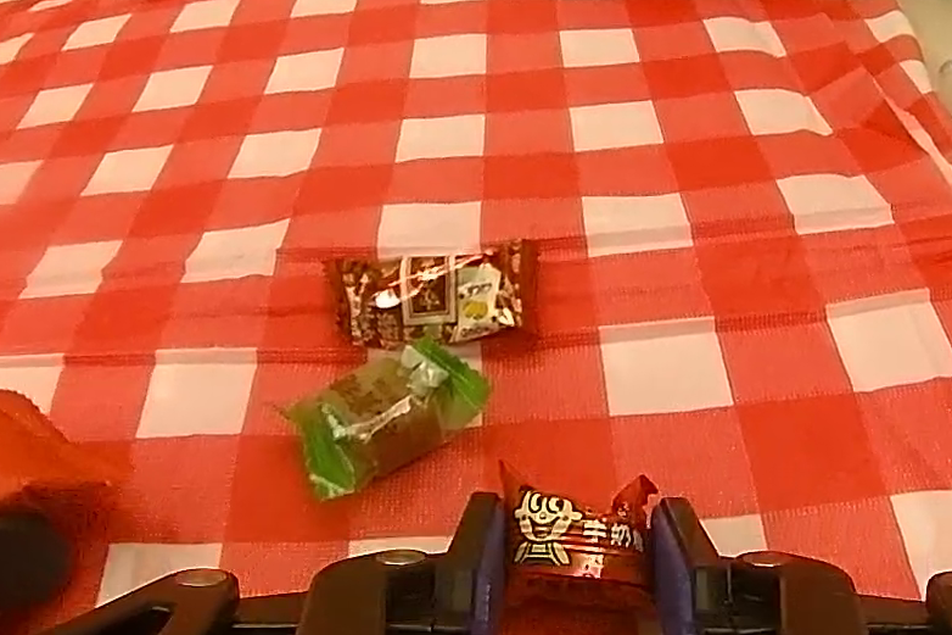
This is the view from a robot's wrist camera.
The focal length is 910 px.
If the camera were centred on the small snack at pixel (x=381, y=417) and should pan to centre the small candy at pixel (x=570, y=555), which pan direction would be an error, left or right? left
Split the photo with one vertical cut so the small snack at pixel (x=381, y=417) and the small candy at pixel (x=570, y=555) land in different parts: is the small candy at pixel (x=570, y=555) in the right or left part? right
